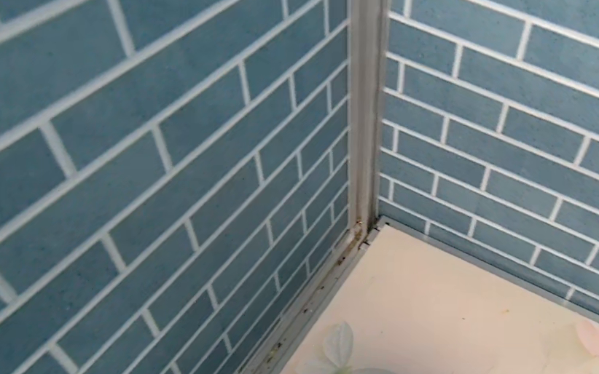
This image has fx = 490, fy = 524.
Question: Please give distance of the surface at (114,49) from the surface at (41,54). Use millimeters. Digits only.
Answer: 42

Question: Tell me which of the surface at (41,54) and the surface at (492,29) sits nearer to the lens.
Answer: surface at (41,54)

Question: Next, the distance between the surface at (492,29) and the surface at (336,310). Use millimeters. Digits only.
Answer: 340

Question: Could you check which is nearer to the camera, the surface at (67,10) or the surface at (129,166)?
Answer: surface at (67,10)

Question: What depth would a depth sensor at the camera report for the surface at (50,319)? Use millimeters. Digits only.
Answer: 346

